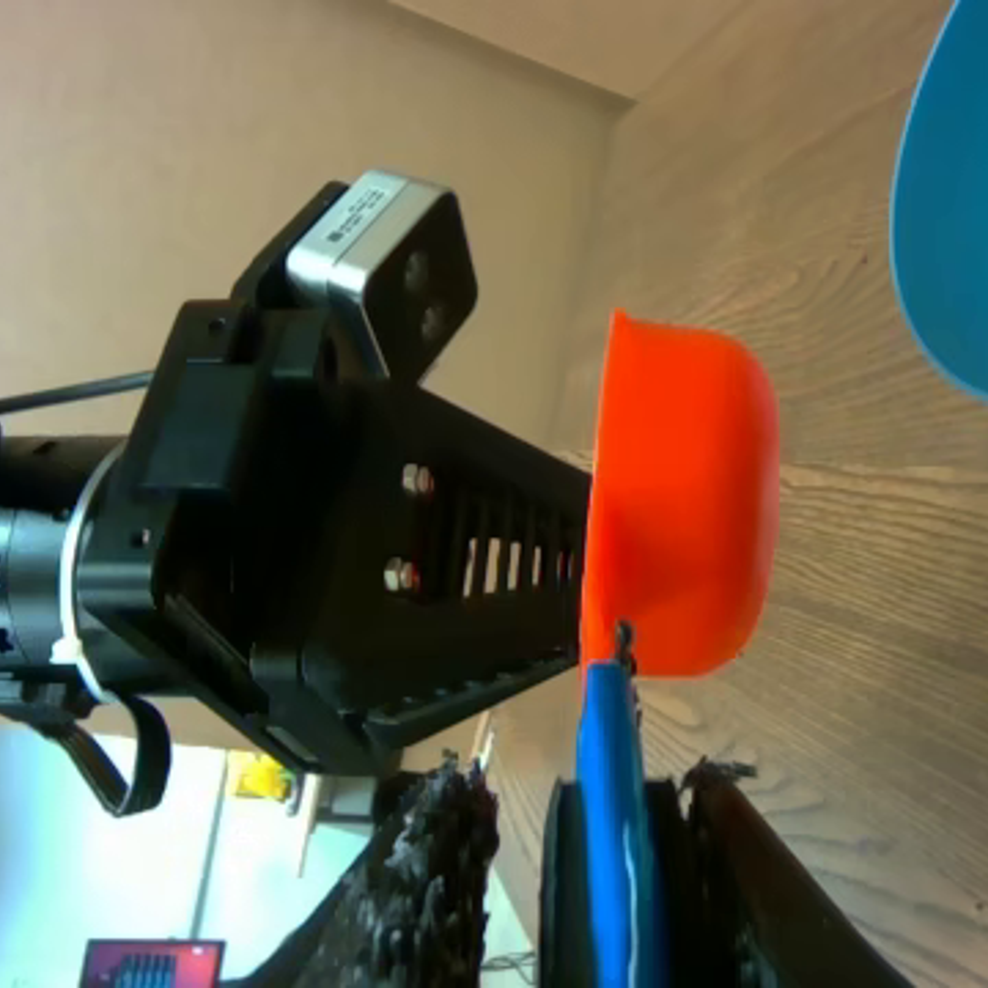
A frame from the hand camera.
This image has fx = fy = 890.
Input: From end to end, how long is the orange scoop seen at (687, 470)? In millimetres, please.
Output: Roughly 56 mm
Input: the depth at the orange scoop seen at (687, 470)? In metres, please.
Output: Roughly 0.135 m
